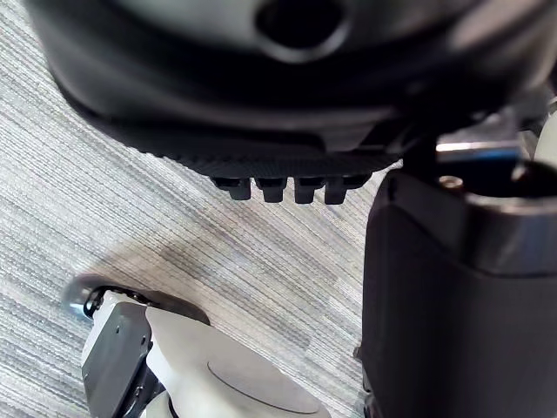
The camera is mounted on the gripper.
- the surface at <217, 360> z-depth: 147 mm
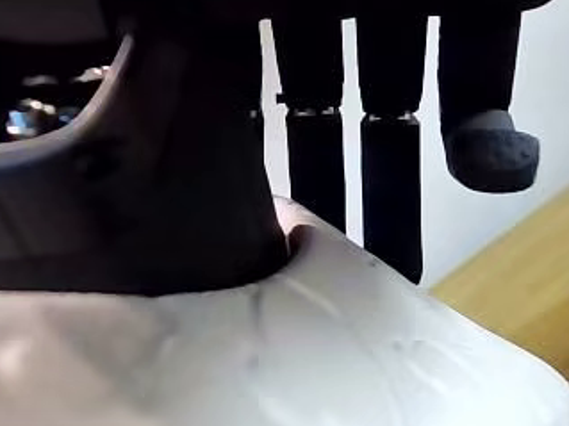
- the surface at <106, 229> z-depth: 64 mm
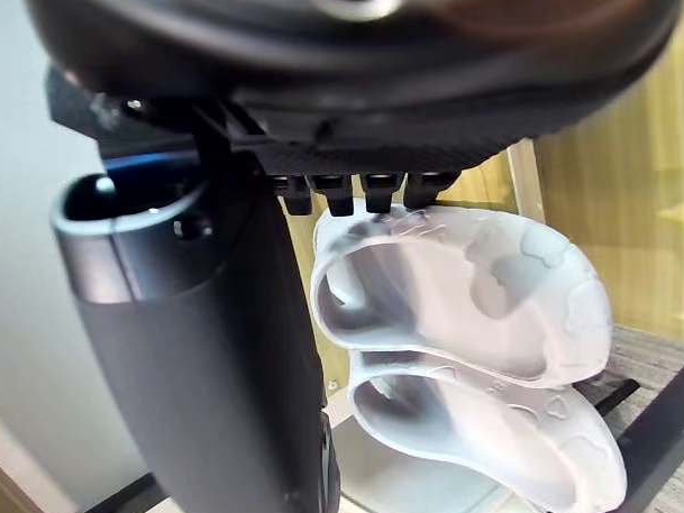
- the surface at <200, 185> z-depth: 50 mm
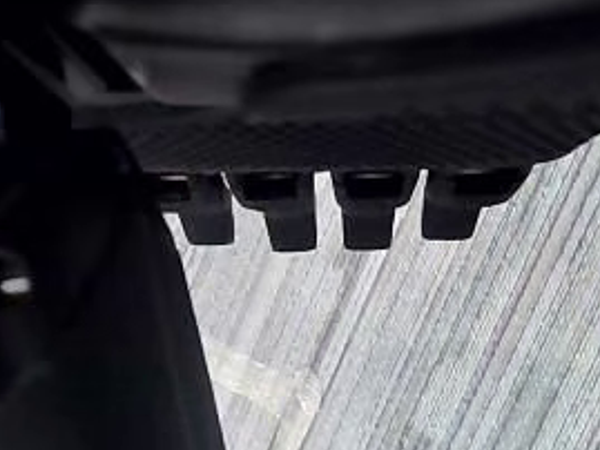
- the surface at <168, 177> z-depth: 77 mm
